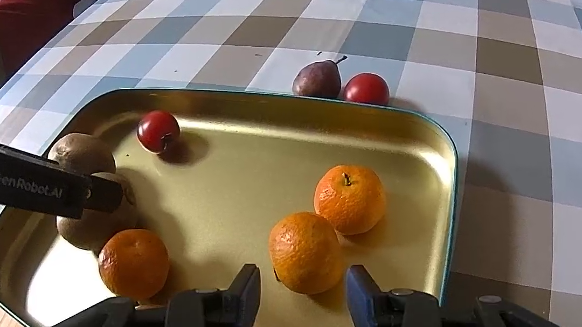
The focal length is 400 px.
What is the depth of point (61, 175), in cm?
14.6
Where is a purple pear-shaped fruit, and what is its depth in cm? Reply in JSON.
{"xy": [317, 78], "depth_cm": 29.7}
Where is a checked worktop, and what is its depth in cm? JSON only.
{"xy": [537, 65], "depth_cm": 32.3}
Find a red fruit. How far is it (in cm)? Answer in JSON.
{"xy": [365, 88], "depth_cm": 28.5}
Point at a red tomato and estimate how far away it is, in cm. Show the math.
Location: (158, 131)
Endpoints: (142, 146), (173, 115)
Apparent size = √((173 - 142)² + (146 - 115)²) = 44 px
Actual size ≈ 3.4 cm
Distance = focal length × actual size / apparent size = 400 × 3.4 / 44 = 30.9 cm
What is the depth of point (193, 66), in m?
0.389
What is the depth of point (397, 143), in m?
0.271
